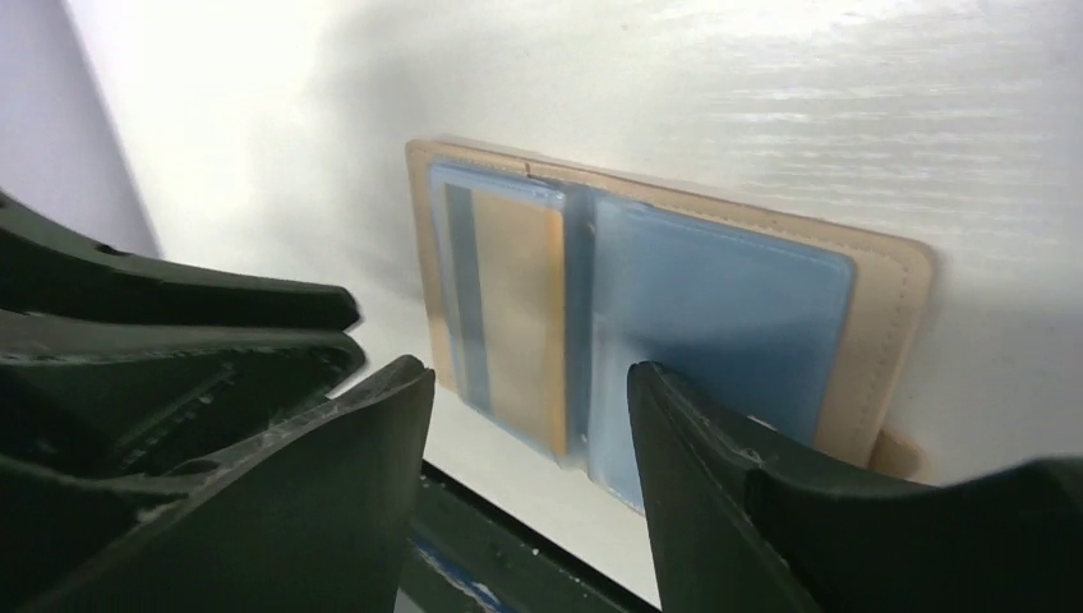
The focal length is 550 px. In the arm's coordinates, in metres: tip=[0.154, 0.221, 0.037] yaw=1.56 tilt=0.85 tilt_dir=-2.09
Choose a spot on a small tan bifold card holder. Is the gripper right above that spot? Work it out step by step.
Small tan bifold card holder: pixel (893, 261)
Going straight down, the gripper lands at: (594, 333)
Offset right in the image ≈ 0.069 m
Offset up in the image ≈ 0.046 m
Image right, in the arm's axes = (cos(yaw), sin(yaw)) = (cos(1.56), sin(1.56)) = (0.011, 1.000)
Image up, in the arm's axes = (-sin(yaw), cos(yaw)) = (-1.000, 0.011)
Move = offset right · image right + offset up · image up = 0.069 · (0.011, 1.000) + 0.046 · (-1.000, 0.011) = (-0.045, 0.070) m
New position = tip + move = (0.154, 0.221) + (-0.045, 0.070) = (0.109, 0.291) m
Distance to move = √((-0.045)² + 0.070²) = 0.083 m
Lined up (within 0.02 m)? 0.083 ≥ 0.02, so no
